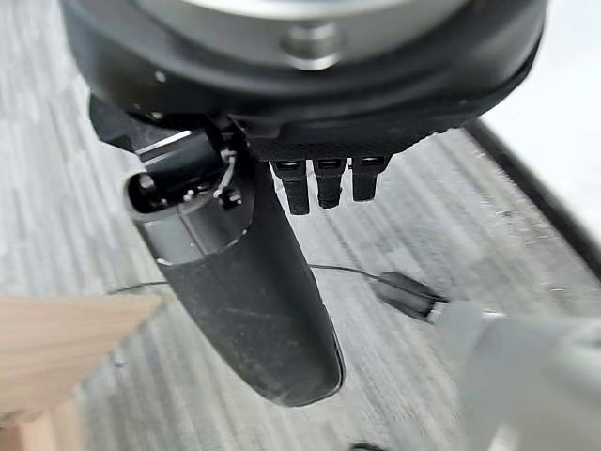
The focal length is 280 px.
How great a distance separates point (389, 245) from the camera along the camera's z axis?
1.922 ft

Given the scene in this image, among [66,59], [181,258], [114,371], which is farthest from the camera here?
[66,59]

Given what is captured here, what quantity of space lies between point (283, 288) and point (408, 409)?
592mm

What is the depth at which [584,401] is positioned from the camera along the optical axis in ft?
0.62

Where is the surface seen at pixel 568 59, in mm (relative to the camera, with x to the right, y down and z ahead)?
(487, -318, 506)

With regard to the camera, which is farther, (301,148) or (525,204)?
(525,204)

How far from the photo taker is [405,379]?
0.54 meters

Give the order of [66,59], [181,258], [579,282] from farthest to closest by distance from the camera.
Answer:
1. [66,59]
2. [579,282]
3. [181,258]

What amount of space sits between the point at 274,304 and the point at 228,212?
2.7 centimetres

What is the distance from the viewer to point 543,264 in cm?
49.8

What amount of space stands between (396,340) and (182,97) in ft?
1.94

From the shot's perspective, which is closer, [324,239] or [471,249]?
[471,249]

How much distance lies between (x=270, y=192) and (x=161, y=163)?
0.03m

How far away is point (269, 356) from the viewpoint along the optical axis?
80mm

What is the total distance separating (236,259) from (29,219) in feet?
4.18

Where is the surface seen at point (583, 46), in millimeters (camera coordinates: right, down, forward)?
(512, -340, 498)

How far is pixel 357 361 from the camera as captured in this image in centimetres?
57.2

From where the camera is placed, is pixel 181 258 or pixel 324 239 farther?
pixel 324 239

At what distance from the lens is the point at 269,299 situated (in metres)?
0.07

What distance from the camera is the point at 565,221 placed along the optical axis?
0.50 m

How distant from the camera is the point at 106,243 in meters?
0.84

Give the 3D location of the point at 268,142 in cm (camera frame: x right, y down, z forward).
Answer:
(-0.7, -2.1, 6.5)

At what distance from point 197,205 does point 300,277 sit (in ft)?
0.11
